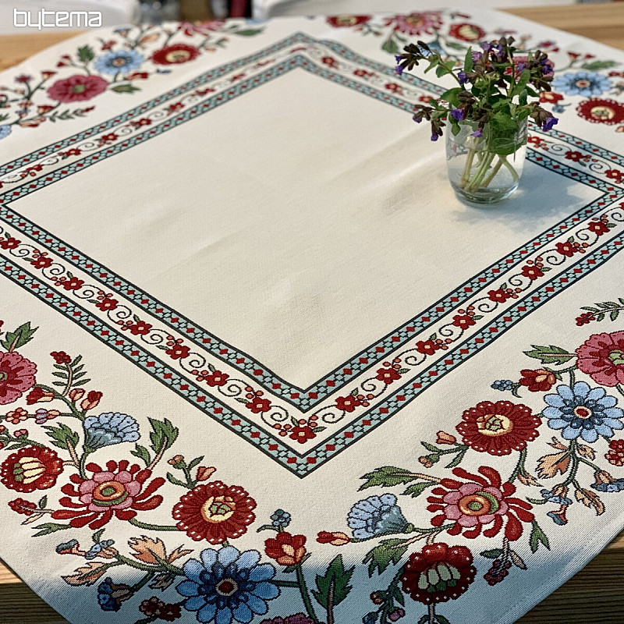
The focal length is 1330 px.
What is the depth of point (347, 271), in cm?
126.3
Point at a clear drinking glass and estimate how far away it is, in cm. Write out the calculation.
Pixel: (486, 161)
Edge pixels: (453, 188), (526, 127)
Size in pixels = sqrt((526 - 453)^2 + (188 - 127)^2) = 95 px
Physical size: about 9.3 cm
Distance = focal length * physical size / size in pixels = 1330 * 9.3 / 95 = 130.2 cm
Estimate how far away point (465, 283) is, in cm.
124.4
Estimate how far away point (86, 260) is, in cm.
128.7
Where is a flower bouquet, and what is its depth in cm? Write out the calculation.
Pixel: (485, 113)
Edge pixels: (482, 44), (491, 202)
Size in pixels = sqrt((491 - 482)^2 + (202 - 44)^2) = 158 px
Physical size: about 15.0 cm
Distance = focal length * physical size / size in pixels = 1330 * 15.0 / 158 = 126.3 cm
